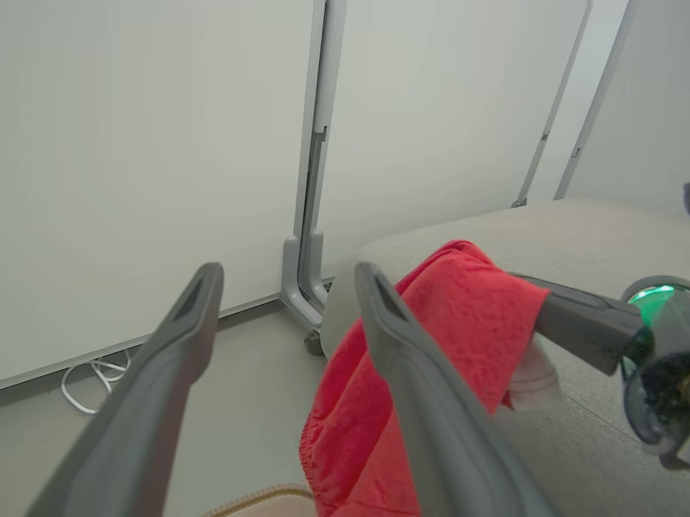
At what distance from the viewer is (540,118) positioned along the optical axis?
4.547 feet

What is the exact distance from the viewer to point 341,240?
3.253 ft

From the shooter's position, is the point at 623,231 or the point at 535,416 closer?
the point at 535,416

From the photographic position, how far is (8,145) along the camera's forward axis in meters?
0.426

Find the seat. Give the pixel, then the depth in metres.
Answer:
(559, 229), 0.744 metres

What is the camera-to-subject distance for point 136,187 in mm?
567

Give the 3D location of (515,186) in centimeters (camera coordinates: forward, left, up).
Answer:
(150.1, -69.2, 29.5)

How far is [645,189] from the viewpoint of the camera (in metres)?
1.220

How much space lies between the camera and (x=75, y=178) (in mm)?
500

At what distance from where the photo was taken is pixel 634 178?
1242 millimetres

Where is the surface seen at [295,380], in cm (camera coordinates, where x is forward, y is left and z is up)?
(77.3, 10.8, -27.0)

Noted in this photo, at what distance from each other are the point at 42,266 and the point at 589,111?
1669 millimetres

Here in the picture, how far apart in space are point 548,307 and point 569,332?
0.042 ft

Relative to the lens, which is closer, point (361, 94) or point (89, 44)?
point (89, 44)

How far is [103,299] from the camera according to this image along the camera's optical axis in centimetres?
61.2

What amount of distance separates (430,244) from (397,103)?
44.1 centimetres

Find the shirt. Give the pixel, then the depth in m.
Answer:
(459, 315), 0.177 m

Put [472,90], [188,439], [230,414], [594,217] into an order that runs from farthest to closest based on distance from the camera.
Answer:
[472,90] > [594,217] > [230,414] > [188,439]

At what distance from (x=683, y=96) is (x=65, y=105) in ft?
5.127
